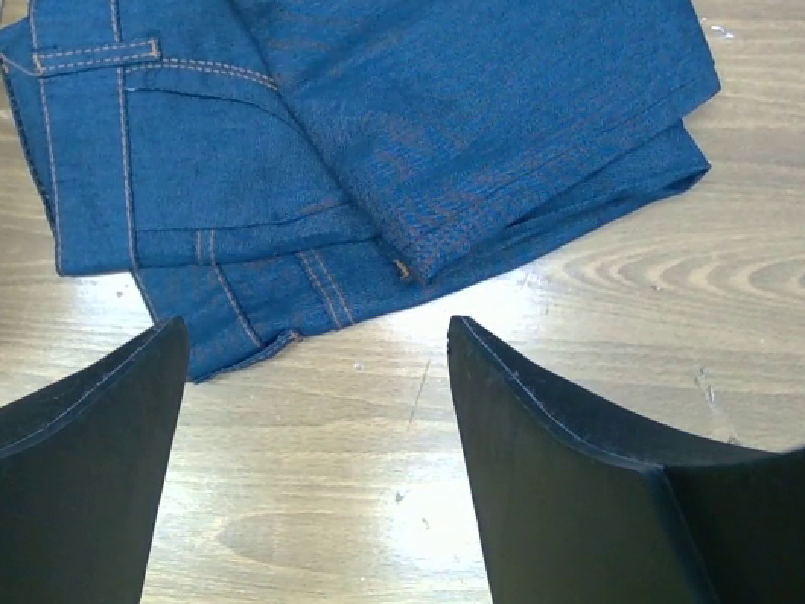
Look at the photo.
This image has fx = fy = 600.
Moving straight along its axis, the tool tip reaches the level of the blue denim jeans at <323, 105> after 15.9cm.
